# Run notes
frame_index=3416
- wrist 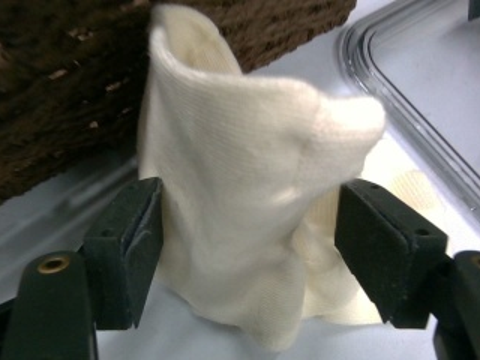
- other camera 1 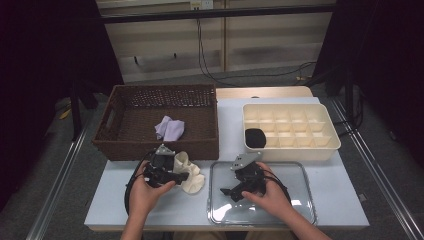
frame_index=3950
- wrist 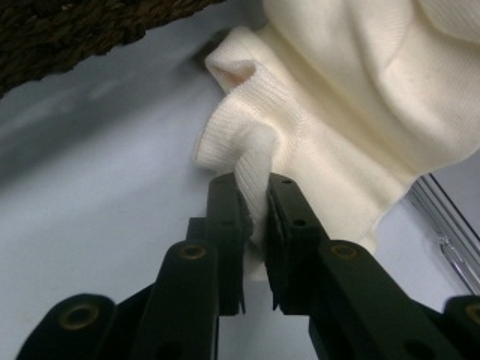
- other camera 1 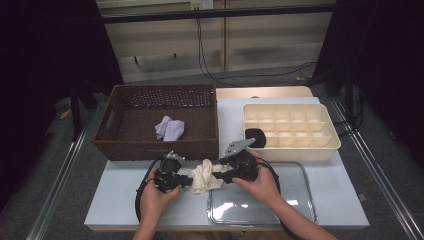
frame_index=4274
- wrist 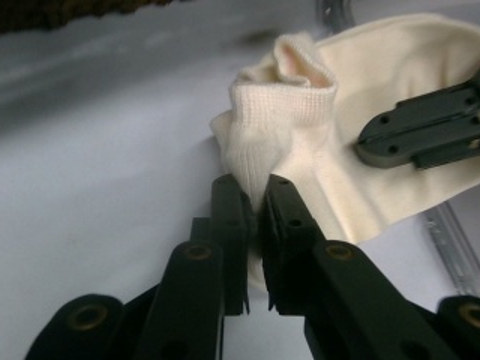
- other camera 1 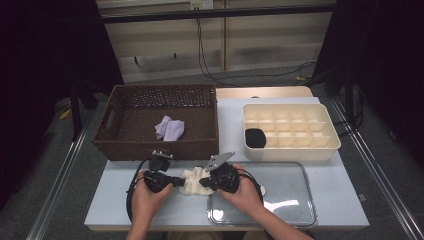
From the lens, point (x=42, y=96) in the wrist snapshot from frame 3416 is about 8.8 cm away.
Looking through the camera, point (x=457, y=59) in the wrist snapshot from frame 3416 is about 18.0 cm away.
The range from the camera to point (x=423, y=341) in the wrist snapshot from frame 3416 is 11.9 cm.
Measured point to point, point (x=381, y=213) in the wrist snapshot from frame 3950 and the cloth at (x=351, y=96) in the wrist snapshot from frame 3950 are 3.7 cm apart.
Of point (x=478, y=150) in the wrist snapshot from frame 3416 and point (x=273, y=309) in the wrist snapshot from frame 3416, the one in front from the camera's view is point (x=273, y=309) in the wrist snapshot from frame 3416.
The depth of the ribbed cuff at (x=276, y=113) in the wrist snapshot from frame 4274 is 9.8 cm.
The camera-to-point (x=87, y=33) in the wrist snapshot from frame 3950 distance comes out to 10.3 cm.
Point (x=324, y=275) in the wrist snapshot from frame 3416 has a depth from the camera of 10.3 cm.
